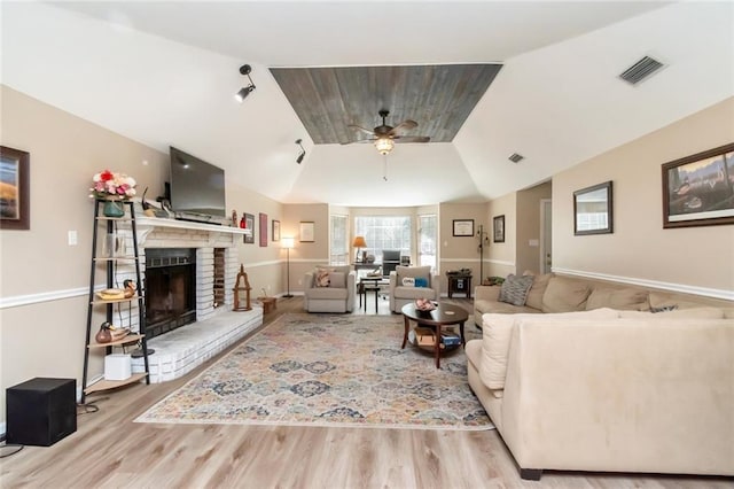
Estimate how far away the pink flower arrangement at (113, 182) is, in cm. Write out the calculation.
Opposite edges: (92, 183), (136, 187)
Physical size ≈ 36.9 cm
Size in pixels = √((136 − 92)² + (187 − 183)²) = 44 px
Focal length ≈ 330 px
Depth = focal length × physical size / size in pixels = 330 × 36.9 / 44 = 276.8 cm
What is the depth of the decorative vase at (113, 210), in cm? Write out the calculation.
Opposite edges: (102, 209), (124, 209)
Physical size ≈ 18.2 cm
Size in pixels = 124 − 102 = 22 px
Depth = focal length × physical size / size in pixels = 330 × 18.2 / 22 = 273.0 cm
